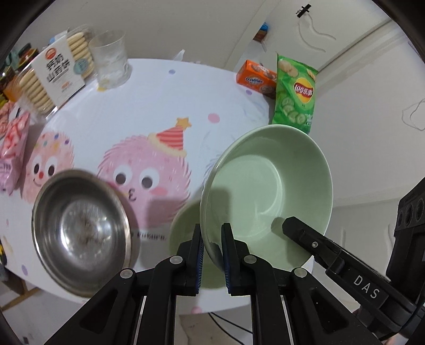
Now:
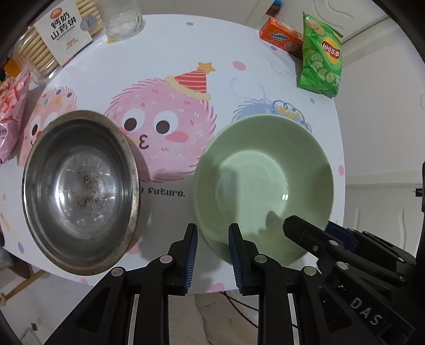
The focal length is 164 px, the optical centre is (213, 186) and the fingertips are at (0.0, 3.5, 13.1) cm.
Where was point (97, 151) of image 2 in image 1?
[94, 200]
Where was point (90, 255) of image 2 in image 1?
[93, 283]
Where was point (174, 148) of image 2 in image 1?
[156, 201]
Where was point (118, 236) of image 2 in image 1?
[115, 269]
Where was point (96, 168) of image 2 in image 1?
[94, 213]
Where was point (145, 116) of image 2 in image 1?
[132, 172]
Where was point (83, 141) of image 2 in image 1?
[82, 191]
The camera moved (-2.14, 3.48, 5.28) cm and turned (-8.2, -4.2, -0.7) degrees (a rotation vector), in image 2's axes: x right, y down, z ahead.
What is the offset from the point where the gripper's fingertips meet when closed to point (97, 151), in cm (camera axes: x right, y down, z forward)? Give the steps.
In image 1: (94, 200)
Lens distortion: too large to triangulate
Depth ≈ 16.5 cm
Right of the camera ≈ -14.5 cm
Down from the camera ≈ -4.4 cm
Offset = (right, down, depth) − fingertips = (-14.5, -4.4, 16.5) − (0.0, 3.5, 13.1) = (-14.5, -7.9, 3.4) cm
Would the fingertips close on that exact spot? no
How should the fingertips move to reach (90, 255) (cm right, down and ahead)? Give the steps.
In image 1: (93, 283)
Lens distortion: too large to triangulate
Depth ≈ 14.0 cm
Right of the camera ≈ -14.5 cm
Down from the camera ≈ 8.1 cm
Offset = (right, down, depth) − fingertips = (-14.5, 8.1, 14.0) − (0.0, 3.5, 13.1) = (-14.5, 4.6, 0.9) cm
Would the fingertips close on that exact spot? no
